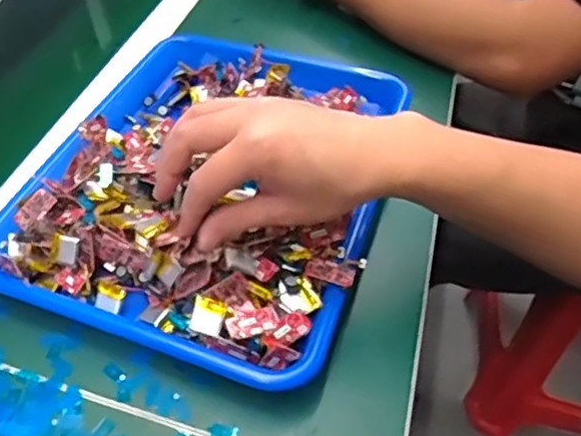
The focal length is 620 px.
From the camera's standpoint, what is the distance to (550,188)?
0.388 meters

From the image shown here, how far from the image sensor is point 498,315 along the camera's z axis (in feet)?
3.604

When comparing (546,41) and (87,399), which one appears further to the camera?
(546,41)

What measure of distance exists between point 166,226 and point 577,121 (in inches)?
22.45

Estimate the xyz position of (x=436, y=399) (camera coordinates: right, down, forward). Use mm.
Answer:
(246, 312, 1126)

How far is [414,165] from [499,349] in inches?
33.01

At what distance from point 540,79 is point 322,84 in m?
0.196

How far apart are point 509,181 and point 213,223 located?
0.574 feet

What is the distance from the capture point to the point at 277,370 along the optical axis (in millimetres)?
365

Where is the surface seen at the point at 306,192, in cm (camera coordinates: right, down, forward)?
(0.7, -1.4, 34.9)

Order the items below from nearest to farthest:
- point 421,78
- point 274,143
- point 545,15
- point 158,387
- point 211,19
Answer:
1. point 274,143
2. point 158,387
3. point 545,15
4. point 421,78
5. point 211,19

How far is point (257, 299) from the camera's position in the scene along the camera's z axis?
385 mm

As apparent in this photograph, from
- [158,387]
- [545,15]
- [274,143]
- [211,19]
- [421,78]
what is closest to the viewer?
[274,143]

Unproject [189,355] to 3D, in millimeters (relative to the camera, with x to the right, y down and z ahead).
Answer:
(-60, 80, 362)

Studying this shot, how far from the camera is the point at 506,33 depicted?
1.839 ft

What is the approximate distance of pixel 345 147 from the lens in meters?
0.350

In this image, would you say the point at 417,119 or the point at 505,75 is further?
the point at 505,75

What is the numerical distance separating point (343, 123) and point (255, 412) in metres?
0.177

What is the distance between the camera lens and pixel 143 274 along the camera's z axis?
40.6 centimetres

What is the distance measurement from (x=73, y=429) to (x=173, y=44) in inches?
15.06

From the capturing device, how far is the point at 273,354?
1.205 ft

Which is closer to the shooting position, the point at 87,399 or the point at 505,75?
the point at 87,399

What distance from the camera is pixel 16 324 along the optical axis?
0.396 m
